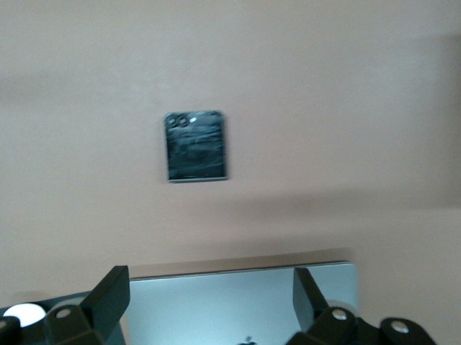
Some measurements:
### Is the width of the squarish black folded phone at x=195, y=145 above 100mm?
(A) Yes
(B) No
B

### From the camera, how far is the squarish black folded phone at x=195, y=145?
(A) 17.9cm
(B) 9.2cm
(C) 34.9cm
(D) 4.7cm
C

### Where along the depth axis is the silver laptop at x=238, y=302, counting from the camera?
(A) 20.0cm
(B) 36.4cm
B

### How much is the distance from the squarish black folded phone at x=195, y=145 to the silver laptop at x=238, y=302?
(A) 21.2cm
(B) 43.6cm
A

